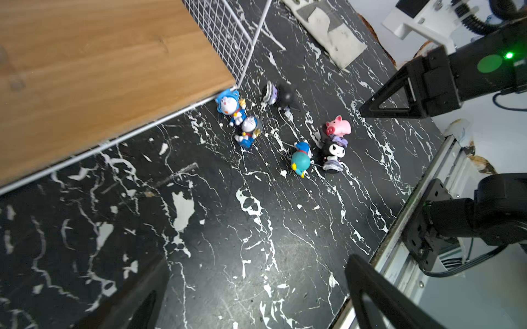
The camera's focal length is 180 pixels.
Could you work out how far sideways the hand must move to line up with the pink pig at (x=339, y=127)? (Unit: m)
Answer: 0.138 m right
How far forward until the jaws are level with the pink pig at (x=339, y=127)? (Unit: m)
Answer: 0.240 m
